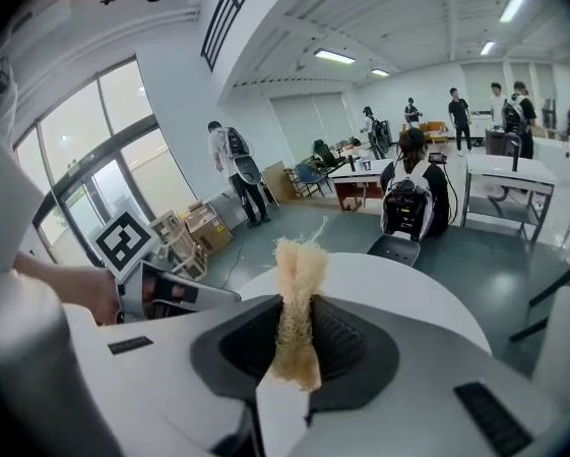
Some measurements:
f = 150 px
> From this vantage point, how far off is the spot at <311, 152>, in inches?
~156.8 in
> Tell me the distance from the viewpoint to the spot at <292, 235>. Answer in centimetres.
~188.6 cm
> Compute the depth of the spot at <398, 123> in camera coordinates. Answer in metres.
~3.734 m
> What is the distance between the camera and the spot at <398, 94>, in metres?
~3.046 m
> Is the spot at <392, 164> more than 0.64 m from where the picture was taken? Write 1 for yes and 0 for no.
1
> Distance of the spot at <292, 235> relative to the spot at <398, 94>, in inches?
~219.9 in
